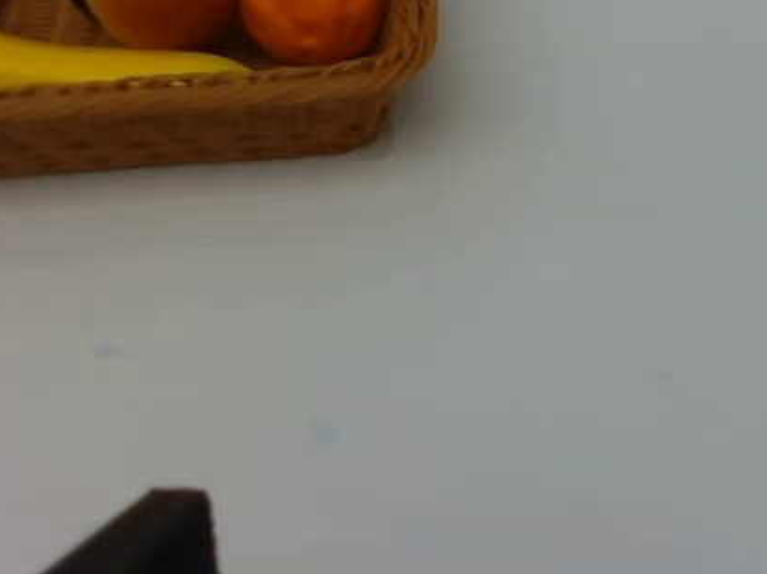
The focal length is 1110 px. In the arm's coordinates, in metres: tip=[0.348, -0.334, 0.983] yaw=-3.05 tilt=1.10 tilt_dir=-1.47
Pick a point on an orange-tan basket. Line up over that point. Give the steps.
Orange-tan basket: pixel (241, 121)
Going straight down, the gripper lands: below the image
Error right in the image: about -0.138 m
Error up in the image: about 0.300 m
Image right, in the arm's axes = (cos(yaw), sin(yaw)) = (cos(-3.05), sin(-3.05)) = (-0.996, -0.091)
Image up, in the arm's axes = (-sin(yaw), cos(yaw)) = (0.091, -0.996)
Move = error right * image right + error up * image up = -0.138 * (-0.996, -0.091) + 0.300 * (0.091, -0.996) = (0.165, -0.286) m
New position = tip + move = (0.348, -0.334) + (0.165, -0.286) = (0.513, -0.620) m
Distance to move = sqrt(0.165^2 + (-0.286)^2) = 0.330 m
Lined up before the move (within 0.02 m)? 0.330 >= 0.02, so no
